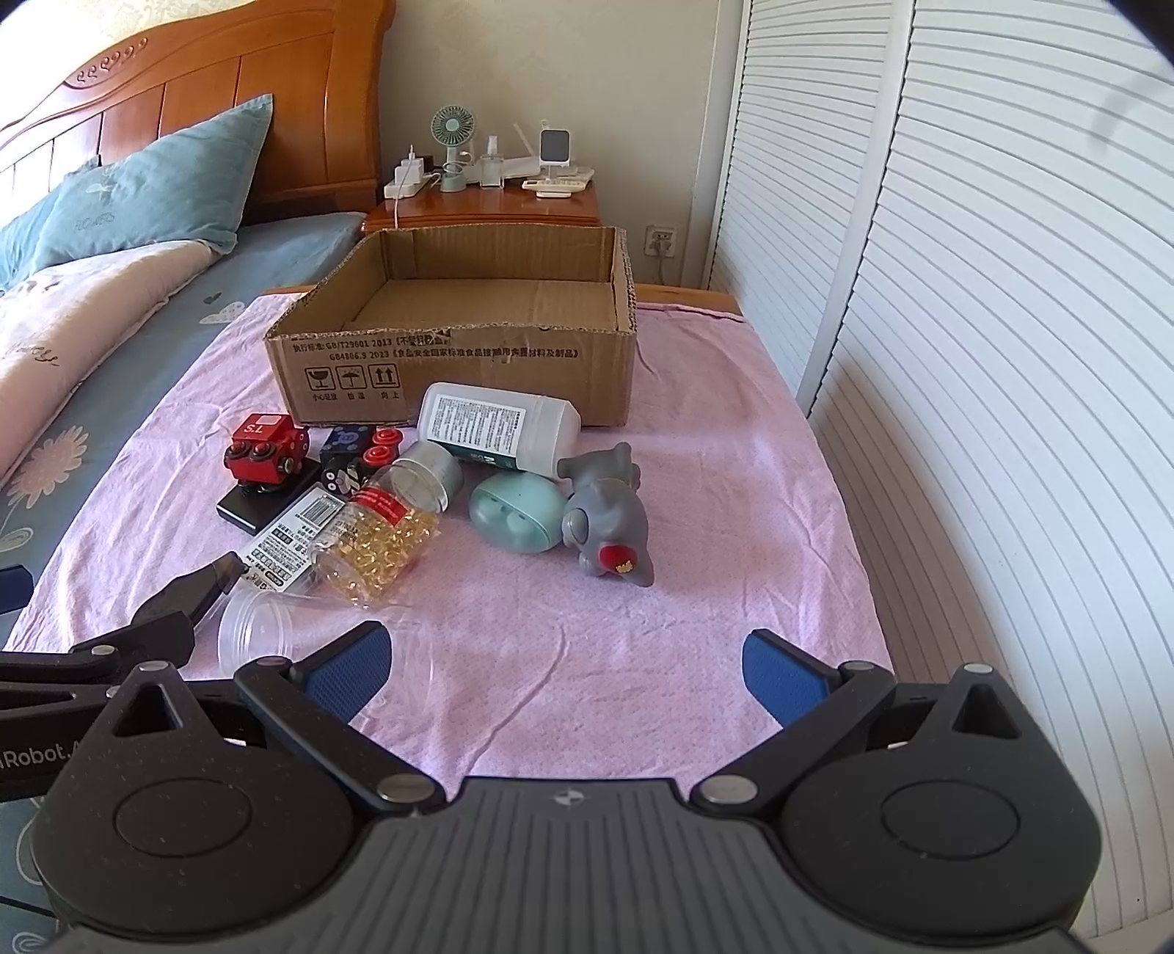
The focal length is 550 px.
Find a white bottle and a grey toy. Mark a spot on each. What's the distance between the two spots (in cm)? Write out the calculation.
White bottle: at (503, 428), depth ≈ 29.3 cm
Grey toy: at (605, 521), depth ≈ 25.5 cm
Difference across the image ≈ 7.1 cm
Depth difference = 29.3 - 25.5 = 3.8 cm
Total distance = sqrt(difference across the image^2 + depth difference^2) = sqrt(7.1^2 + 3.8^2) = 8.1 cm
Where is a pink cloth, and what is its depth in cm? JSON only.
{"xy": [560, 674], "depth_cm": 24.9}
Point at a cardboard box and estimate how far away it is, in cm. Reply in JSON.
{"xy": [532, 310], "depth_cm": 47.8}
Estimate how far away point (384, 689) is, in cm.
23.8
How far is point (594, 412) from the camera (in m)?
0.362
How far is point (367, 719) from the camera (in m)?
0.227
